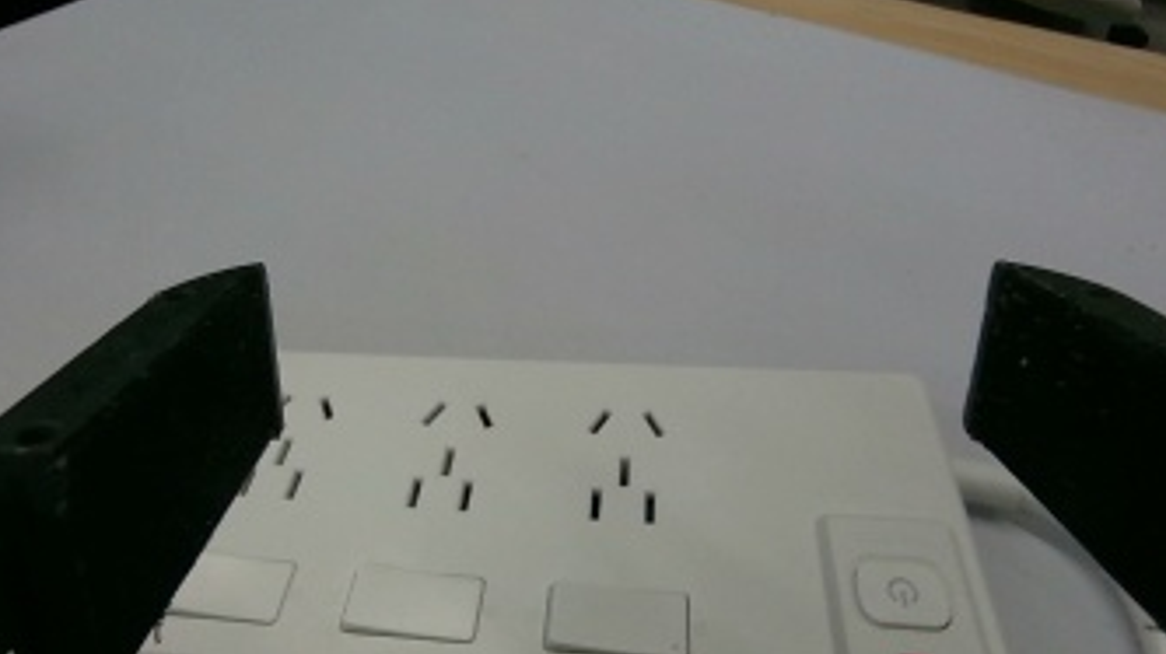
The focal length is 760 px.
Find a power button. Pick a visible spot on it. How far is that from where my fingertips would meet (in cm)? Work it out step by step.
Where the fingertips would meet: at (615, 285), depth ≈ 11.2 cm
Power button: at (898, 582), depth ≈ 15.6 cm
Forward = object depth − fingertip depth = 15.6 − 11.2 = 4.4 cm
Right of the fingertips ≈ 6.2 cm
Down from the fingertips ≈ 6.4 cm
Distance = √(forward² + right² + down²) = √(4.4² + 6.2² + 6.4²) = 9.9 cm
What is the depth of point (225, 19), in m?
0.46
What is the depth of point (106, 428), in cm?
6.4
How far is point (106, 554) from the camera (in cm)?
6.4
